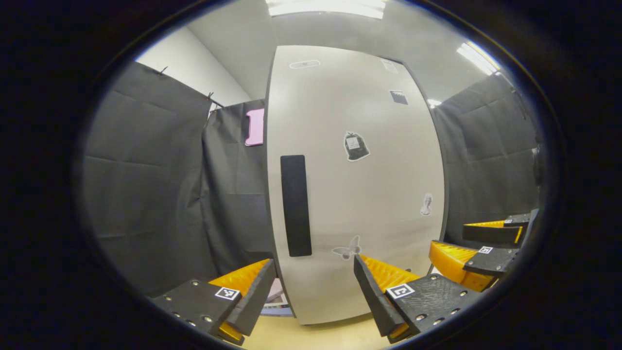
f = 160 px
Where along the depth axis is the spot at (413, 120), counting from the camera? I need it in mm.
169 millimetres
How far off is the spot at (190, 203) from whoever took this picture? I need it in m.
0.788 metres
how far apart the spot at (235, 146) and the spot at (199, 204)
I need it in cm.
55.0 centimetres
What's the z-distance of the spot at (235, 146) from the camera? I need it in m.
1.052 metres
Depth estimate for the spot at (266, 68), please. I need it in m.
2.095 metres
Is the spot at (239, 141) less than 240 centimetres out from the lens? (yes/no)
yes
